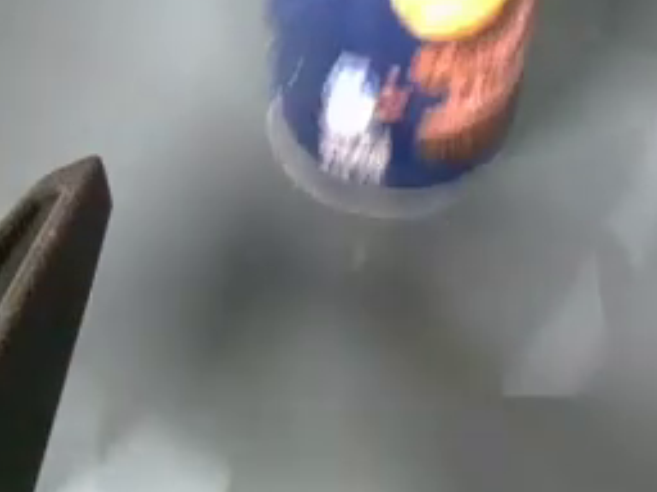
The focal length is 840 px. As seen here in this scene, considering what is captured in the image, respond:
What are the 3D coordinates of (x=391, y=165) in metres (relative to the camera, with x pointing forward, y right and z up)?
(0.232, 0.018, 0.023)

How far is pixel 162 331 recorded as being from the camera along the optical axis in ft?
0.742

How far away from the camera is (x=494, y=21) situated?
19.3 cm

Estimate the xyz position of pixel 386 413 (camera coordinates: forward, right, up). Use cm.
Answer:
(21.2, 1.5, -4.2)

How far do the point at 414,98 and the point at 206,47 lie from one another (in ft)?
0.325

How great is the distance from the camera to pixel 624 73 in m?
0.271

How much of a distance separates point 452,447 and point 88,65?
17.2cm

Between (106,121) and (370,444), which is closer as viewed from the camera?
(370,444)

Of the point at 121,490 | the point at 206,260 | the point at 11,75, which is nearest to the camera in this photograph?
the point at 121,490

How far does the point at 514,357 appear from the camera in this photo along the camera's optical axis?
0.219 m

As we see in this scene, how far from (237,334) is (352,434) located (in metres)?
0.041

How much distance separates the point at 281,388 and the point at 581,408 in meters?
0.076

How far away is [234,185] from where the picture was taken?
0.823 ft

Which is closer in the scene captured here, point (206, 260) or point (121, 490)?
point (121, 490)

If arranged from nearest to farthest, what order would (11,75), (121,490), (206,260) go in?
(121,490)
(206,260)
(11,75)

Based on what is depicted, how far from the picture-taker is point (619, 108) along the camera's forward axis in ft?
0.863

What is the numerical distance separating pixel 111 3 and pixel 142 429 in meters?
0.158

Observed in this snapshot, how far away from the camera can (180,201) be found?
249 millimetres

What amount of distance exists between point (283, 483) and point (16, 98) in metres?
0.155

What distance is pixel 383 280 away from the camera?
9.13 inches

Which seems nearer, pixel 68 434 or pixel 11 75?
pixel 68 434

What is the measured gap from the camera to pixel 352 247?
23.8 cm

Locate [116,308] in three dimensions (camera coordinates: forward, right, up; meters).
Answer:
(0.231, -0.057, -0.017)
